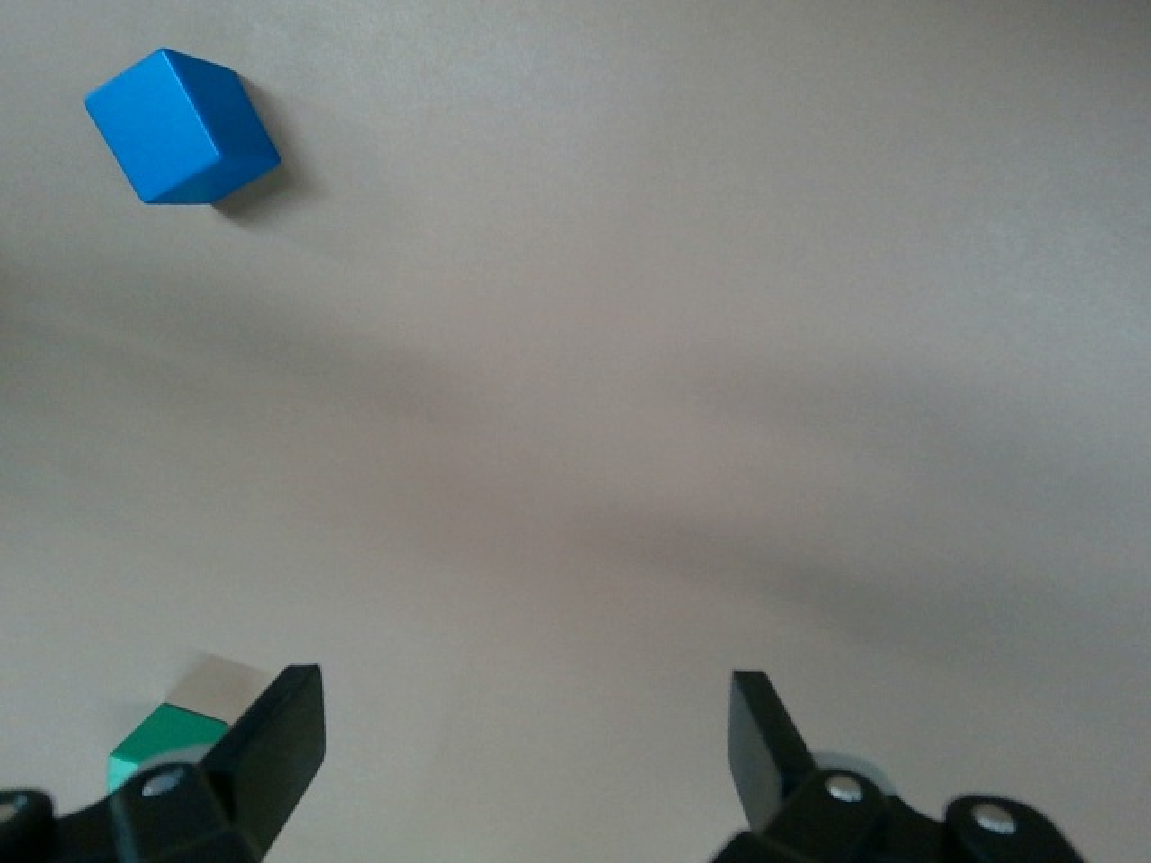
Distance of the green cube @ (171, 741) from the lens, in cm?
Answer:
45.4
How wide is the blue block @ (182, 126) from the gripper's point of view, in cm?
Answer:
6.9
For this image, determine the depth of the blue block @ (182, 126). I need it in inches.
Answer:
12.1
